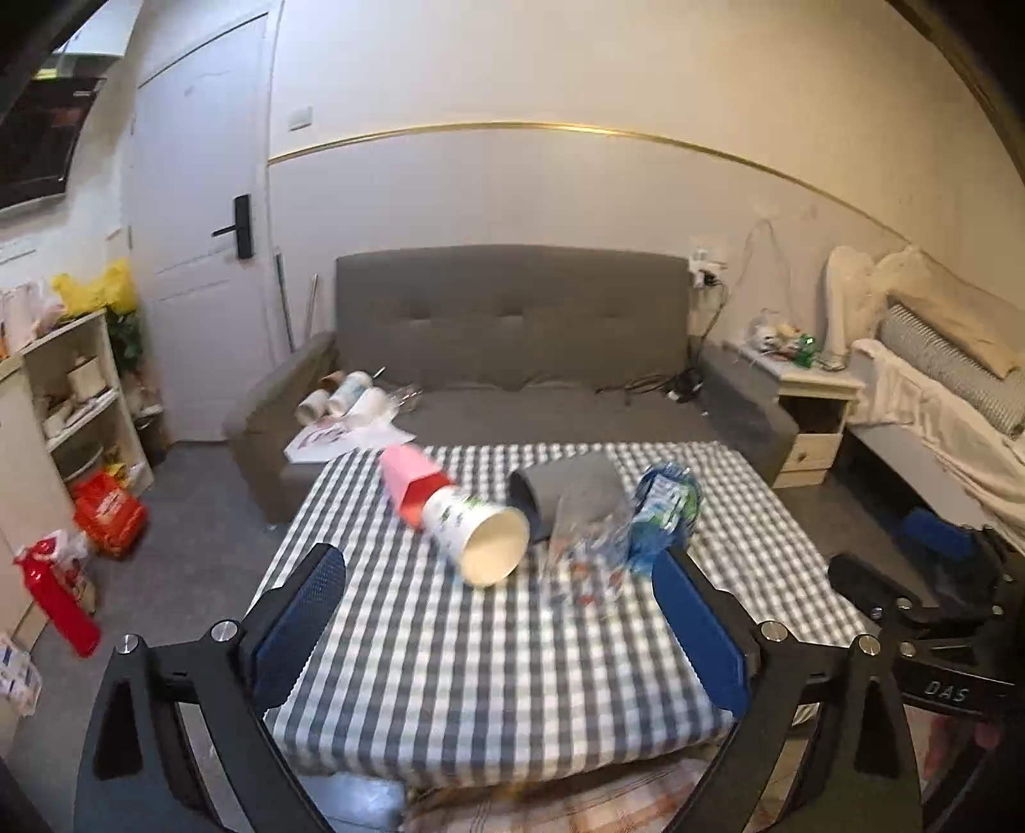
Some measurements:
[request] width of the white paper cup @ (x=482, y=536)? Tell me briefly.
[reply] Around 6.1 centimeters, I'd say.
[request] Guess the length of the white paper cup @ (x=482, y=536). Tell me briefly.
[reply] close to 9.5 centimeters
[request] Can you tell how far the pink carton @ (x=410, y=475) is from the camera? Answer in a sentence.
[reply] It's 37.2 centimeters away.
